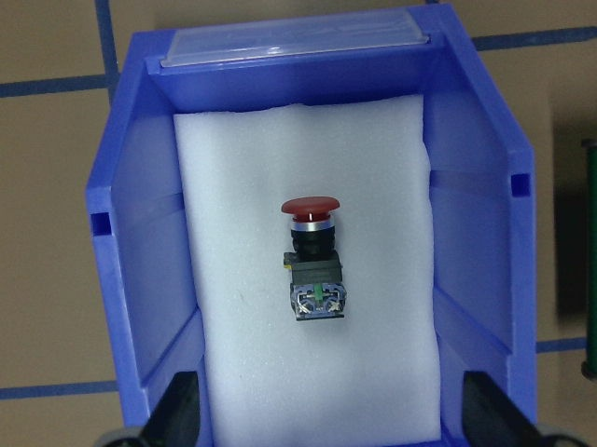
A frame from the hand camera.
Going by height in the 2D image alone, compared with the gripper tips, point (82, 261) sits higher.
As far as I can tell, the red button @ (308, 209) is 0.27 m from the camera.
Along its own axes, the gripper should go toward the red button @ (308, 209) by 0.01 m left and 0.06 m up.
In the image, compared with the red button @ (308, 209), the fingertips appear lower.
